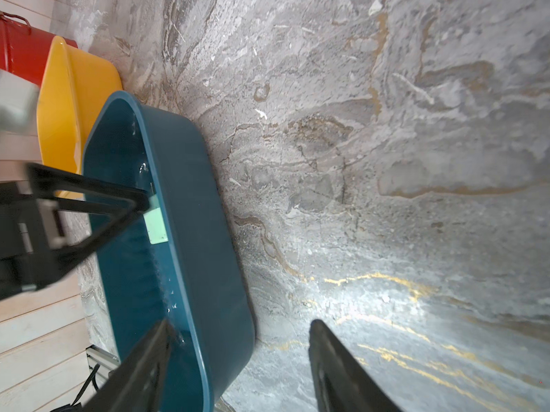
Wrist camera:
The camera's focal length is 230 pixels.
(1) Tell me how far into the scene point [130, 28] sits, measured from the camera.
A. 0.118 m
B. 0.258 m
C. 1.231 m
D. 0.564 m
Solution: B
(2) Estimate the distance between the camera and point [218, 167].
A. 0.383 m
B. 0.106 m
C. 0.729 m
D. 0.201 m
Solution: D
(3) What is the depth value of point [234, 148]?
A. 0.189 m
B. 0.106 m
Solution: A
(4) Point [130, 28] to point [218, 167], how far?
A. 0.350 m
B. 0.221 m
Solution: B
(5) So how far away from us is point [53, 54] in this picture?
A. 0.256 m
B. 0.445 m
Solution: A
